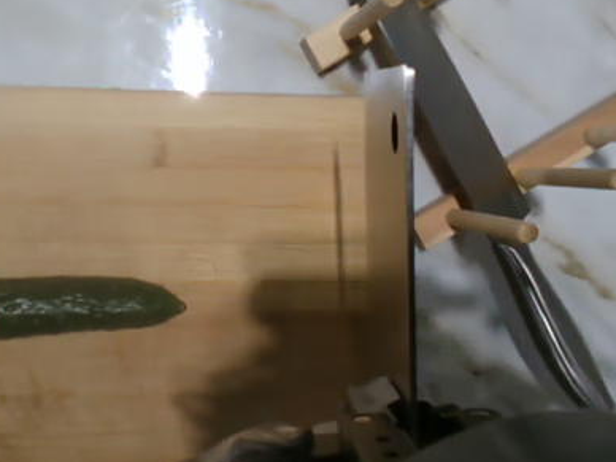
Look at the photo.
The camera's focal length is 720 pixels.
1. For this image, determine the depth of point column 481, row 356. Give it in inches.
Approx. 16.4 in
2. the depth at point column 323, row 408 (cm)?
Approx. 38.9 cm
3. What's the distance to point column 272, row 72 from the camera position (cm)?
Approx. 38.6 cm
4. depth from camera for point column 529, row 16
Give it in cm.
Approx. 40.2 cm
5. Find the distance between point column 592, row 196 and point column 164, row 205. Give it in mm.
Approx. 240 mm
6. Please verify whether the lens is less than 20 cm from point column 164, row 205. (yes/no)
No
